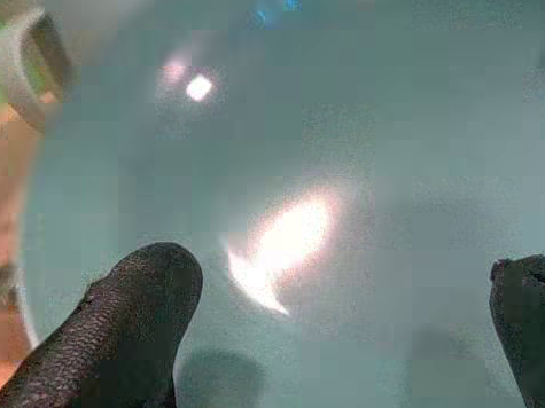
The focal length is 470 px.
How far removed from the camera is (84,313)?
0.072m

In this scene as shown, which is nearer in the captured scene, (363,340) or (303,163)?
(363,340)

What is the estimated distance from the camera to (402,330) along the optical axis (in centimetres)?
11.2

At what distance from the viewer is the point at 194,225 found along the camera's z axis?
0.481 feet

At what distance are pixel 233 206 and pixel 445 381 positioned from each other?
0.082m

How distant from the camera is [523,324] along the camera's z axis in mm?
84

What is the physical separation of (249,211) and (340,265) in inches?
1.42

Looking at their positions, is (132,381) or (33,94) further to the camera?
(33,94)

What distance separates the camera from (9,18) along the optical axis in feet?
0.593

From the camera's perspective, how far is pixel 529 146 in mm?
136

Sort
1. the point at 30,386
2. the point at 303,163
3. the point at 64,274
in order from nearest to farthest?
the point at 30,386 < the point at 64,274 < the point at 303,163

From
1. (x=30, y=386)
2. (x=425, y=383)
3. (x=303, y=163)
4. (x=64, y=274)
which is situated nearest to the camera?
(x=30, y=386)

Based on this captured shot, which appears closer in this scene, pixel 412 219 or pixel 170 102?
pixel 412 219

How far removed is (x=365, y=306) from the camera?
119mm

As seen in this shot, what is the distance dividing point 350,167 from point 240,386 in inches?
3.03

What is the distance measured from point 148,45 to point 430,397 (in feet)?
0.501

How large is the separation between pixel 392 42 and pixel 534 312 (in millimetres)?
127

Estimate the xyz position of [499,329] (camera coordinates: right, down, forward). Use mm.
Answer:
(46, 26, 91)

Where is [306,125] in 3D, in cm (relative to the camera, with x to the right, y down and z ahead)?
(1.2, -2.8, 16.8)

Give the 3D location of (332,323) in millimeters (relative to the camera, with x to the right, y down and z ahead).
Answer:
(15, 31, 119)

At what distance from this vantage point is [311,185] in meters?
0.151

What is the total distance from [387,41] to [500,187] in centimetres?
7.9

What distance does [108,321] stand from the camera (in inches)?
2.72
